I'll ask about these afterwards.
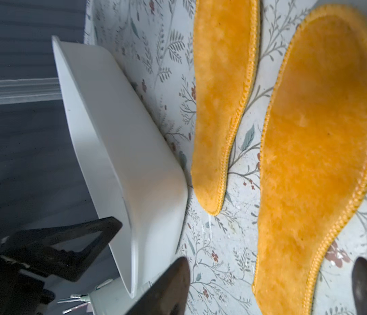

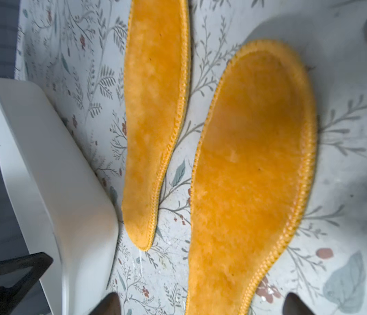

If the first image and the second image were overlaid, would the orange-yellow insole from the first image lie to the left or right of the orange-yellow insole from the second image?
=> right
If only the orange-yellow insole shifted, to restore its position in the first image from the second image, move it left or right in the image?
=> right
